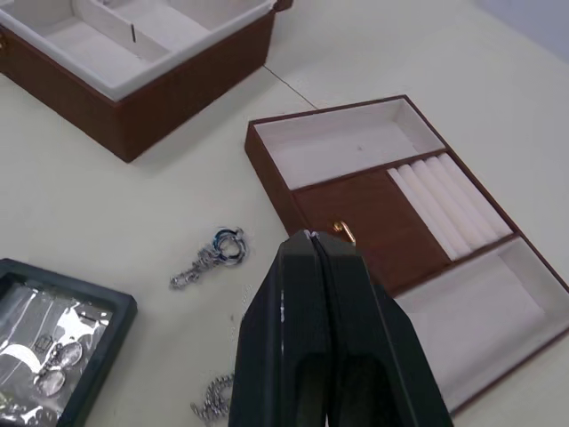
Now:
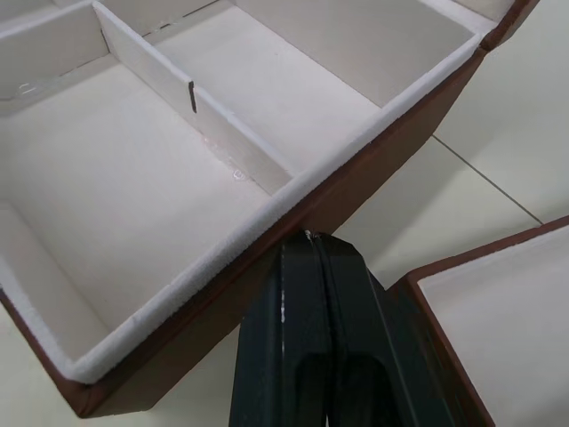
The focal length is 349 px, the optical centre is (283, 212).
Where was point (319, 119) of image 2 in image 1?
hidden
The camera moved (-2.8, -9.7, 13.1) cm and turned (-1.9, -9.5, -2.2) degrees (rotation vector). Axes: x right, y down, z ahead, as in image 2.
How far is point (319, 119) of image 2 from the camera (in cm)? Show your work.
Match in image 1: hidden, so can't triangulate
Depth ≈ 16.6 cm
